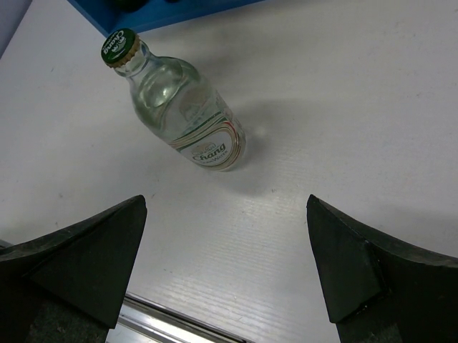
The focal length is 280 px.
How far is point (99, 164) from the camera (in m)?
0.388
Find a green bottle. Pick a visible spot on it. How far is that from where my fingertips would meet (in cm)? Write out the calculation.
Where the fingertips would meet: pixel (224, 205), depth ≈ 14.9 cm
Green bottle: pixel (177, 103), depth ≈ 18.9 cm
Ahead = object depth - fingertip depth = 18.9 - 14.9 = 4.0 cm
Right of the fingertips ≈ -3.4 cm
Down from the fingertips ≈ -6.3 cm
Total distance = sqrt(ahead^2 + right^2 + down^2) = sqrt(4.0^2 + (-3.4)^2 + (-6.3)^2) = 8.2 cm
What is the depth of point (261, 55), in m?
0.343
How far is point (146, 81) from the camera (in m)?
0.180
